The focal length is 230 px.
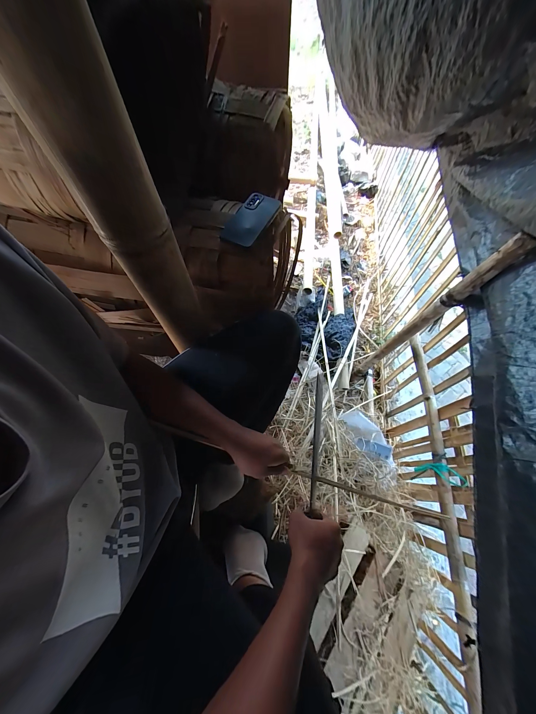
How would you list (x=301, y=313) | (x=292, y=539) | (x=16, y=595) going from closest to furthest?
1. (x=16, y=595)
2. (x=292, y=539)
3. (x=301, y=313)

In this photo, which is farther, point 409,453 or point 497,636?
point 409,453

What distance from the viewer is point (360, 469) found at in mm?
1012

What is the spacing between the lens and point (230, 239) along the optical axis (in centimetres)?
49.6

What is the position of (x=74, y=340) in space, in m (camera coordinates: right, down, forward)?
(-0.228, -0.019, 0.276)

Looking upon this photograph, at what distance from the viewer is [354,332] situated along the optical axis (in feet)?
4.57

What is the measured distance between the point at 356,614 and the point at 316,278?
173.6 cm

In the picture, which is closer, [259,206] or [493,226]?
[259,206]

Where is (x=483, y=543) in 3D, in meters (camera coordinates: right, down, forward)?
(0.462, 0.400, 0.501)

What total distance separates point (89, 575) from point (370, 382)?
131.1 centimetres

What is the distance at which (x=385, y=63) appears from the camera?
0.74 metres

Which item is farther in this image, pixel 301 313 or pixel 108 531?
pixel 301 313

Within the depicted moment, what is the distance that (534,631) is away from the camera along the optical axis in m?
0.32

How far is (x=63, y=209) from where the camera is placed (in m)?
0.37

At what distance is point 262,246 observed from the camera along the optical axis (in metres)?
0.49

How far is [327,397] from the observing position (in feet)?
4.15

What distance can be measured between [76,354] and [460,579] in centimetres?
100.4

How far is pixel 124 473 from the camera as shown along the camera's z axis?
312mm

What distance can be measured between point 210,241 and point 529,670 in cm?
84.8

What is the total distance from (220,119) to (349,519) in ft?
4.05

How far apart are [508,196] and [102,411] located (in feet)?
3.01

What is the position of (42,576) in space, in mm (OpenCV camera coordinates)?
(-170, 166, 176)

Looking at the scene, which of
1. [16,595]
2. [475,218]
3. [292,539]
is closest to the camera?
[16,595]
